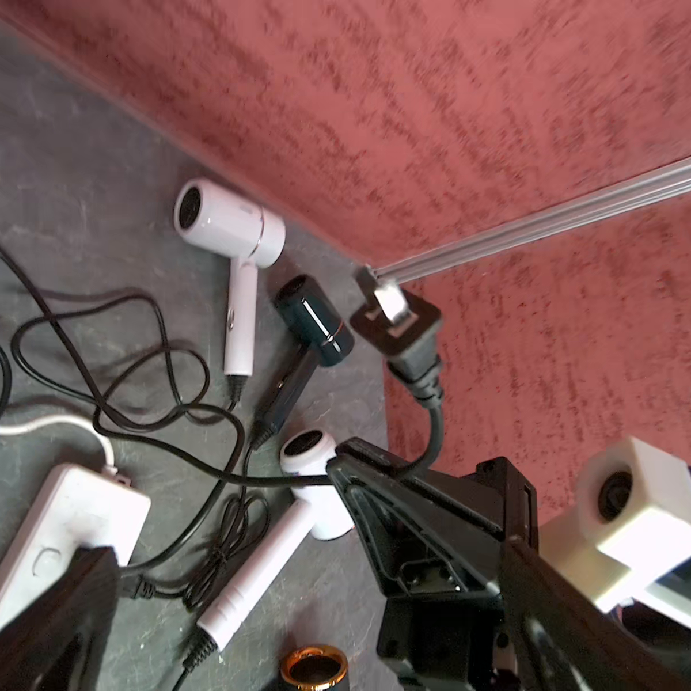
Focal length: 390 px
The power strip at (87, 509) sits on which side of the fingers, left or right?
Left
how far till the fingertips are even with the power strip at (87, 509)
5.8 inches
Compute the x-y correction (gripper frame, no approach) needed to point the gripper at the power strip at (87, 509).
Left by 6.6 inches, then down by 5.9 inches
